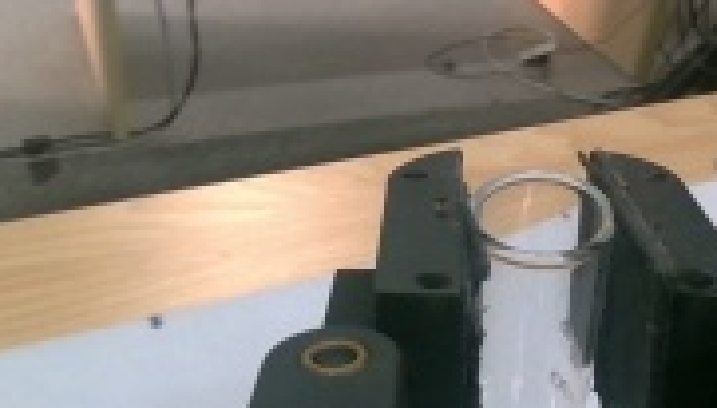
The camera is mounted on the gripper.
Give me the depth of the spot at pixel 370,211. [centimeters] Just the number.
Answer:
43.1
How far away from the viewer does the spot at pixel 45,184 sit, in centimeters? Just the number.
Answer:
149.9
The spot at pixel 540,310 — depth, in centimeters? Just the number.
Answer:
8.9
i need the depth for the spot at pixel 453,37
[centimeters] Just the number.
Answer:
207.7
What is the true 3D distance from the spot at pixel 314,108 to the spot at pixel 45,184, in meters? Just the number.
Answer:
0.533
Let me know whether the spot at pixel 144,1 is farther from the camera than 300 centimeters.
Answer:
No.
